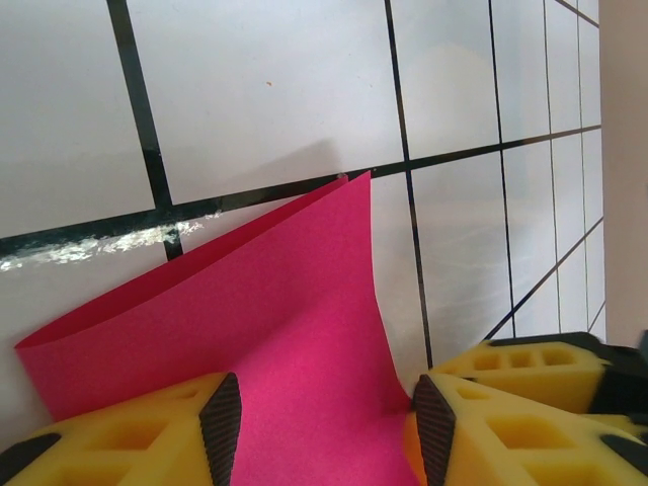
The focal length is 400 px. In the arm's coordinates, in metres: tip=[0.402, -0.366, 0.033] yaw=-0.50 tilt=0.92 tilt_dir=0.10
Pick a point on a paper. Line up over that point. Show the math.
Paper: at (293, 334)
Where the gripper would land: (272, 372)
Gap right in the image ≈ 0.007 m
Gap up in the image ≈ 0.010 m
Image right, in the arm's axes = (cos(yaw), sin(yaw)) = (cos(-0.50), sin(-0.50)) = (0.878, -0.479)
Image up, in the arm's axes = (-sin(yaw), cos(yaw)) = (0.479, 0.878)
Move = gap right × image right + gap up × image up = 0.007 × (0.878, -0.479) + 0.010 × (0.479, 0.878) = (0.011, 0.005) m
New position = tip + move = (0.402, -0.366) + (0.011, 0.005) = (0.413, -0.361) m
Distance to move = √(0.011² + 0.005²) = 0.012 m
Lined up already (within 0.02 m)? 0.012 < 0.02, so yes
